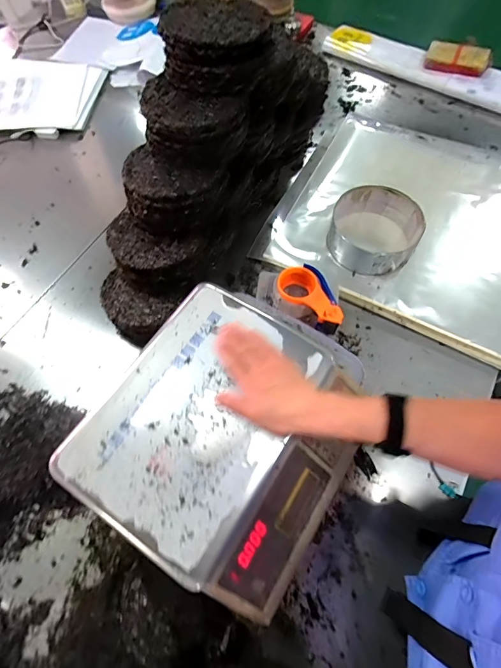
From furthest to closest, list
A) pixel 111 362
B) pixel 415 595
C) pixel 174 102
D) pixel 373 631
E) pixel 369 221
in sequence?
pixel 369 221
pixel 111 362
pixel 174 102
pixel 373 631
pixel 415 595

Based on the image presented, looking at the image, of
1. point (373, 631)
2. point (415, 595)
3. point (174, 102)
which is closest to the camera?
point (415, 595)

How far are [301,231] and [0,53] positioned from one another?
1.329m

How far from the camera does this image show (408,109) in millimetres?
1205

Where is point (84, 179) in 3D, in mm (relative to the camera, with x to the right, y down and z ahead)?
(-480, -447, 1049)

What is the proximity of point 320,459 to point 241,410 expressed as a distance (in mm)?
146

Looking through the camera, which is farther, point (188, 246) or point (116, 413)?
point (188, 246)

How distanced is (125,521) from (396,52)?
1.642 metres

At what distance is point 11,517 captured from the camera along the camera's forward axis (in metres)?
0.652

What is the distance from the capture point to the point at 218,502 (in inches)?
16.32

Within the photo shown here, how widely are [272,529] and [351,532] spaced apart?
0.917ft

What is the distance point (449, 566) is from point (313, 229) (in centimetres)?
73.9

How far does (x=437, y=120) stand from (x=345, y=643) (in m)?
1.429

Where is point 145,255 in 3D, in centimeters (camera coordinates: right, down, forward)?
(-20.8, -15.5, 71.5)

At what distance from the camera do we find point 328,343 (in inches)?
25.24

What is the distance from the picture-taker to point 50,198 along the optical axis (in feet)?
3.271

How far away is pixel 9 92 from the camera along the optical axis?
1169 millimetres

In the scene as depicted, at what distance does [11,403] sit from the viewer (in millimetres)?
756

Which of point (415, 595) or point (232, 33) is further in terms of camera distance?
point (232, 33)

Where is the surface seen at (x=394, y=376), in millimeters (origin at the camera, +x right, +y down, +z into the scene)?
(312, 92, 788)

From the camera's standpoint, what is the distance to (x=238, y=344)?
494 mm

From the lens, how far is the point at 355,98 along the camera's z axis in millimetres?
1226

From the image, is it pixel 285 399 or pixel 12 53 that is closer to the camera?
pixel 285 399
